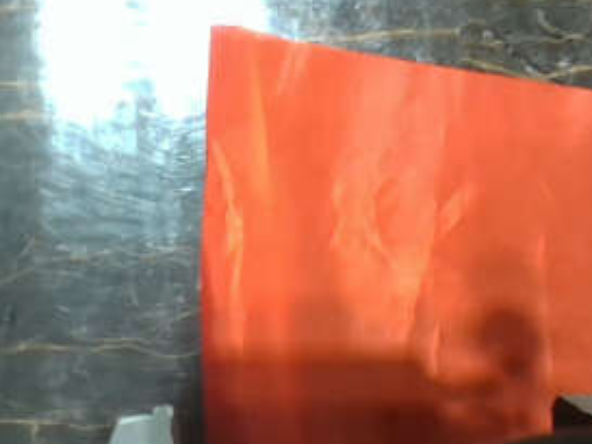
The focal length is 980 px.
> what's the real distance point (547,334) to point (293,211)
Give it in millimetres. Digits only.
121
> Taking 990 mm as the threshold, is point (352,46) beyond it from the camera?
No
> I'd like the distance from the camera to point (293,211). Give it in millimetres. Digits only.
426
> Compute the depth of point (66,170) in camera coordinates. Give it in millimetres. Digits only.
415
> How far from point (66,170) is point (549,234)? Give it in millimetres. Digits only.
210
> From where this photo was taken, how far away is point (549,234)? Give it in millimetres. Digits only.
438
> Estimate the true distance between point (352,46) and point (302,254). Give it in millimetres. Digits only.
92
